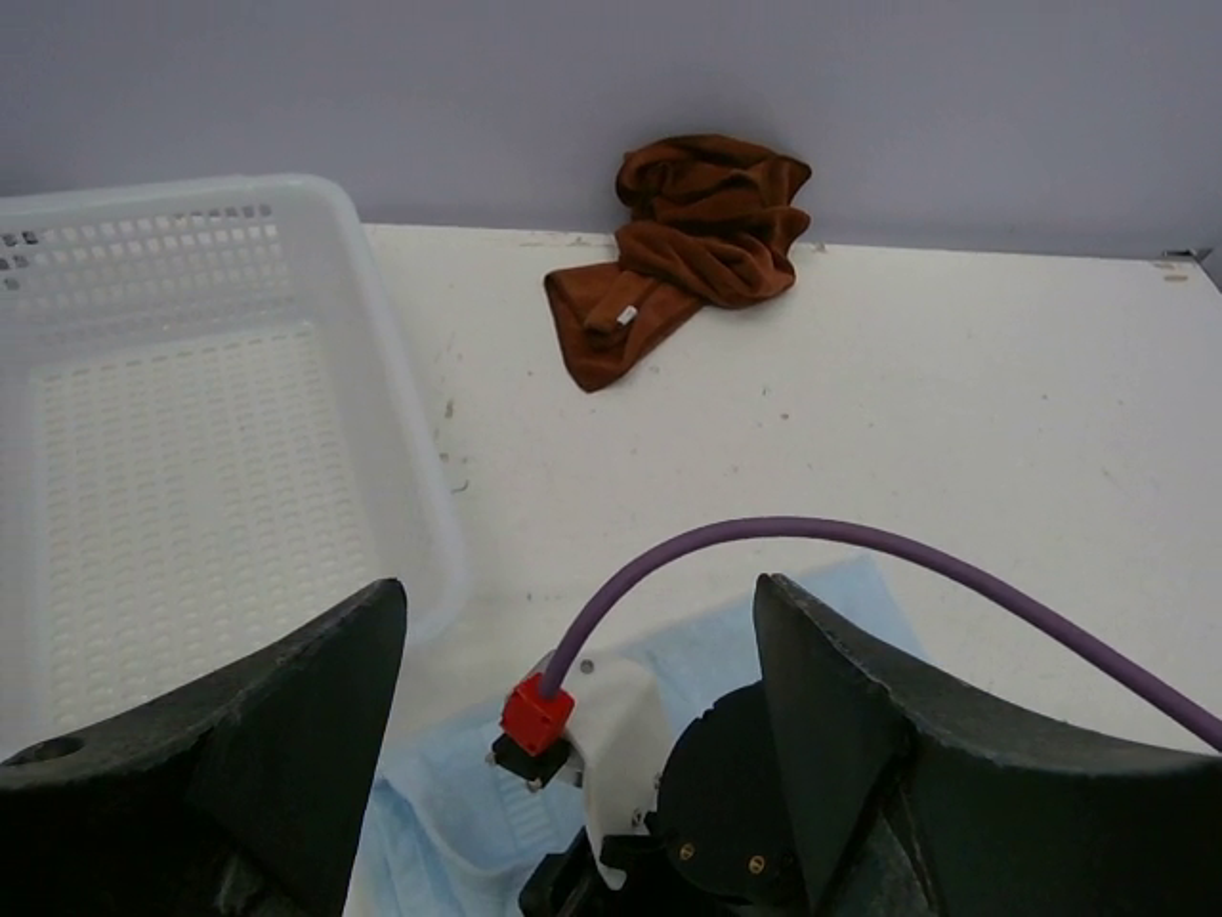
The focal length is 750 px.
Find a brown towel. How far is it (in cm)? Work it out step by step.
Pixel: (711, 234)
Edge pixels: (628, 156), (707, 302)
Size in the image = √((707 - 628)² + (302 - 156)²) = 166 px
True size ≈ 13.7 cm
Distance from the camera = focal length × true size / size in the image = 750 × 13.7 / 166 = 61.9 cm
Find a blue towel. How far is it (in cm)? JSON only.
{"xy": [455, 835], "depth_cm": 37.7}
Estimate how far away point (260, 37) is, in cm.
50.3
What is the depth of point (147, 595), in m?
0.424
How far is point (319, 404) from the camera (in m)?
0.513
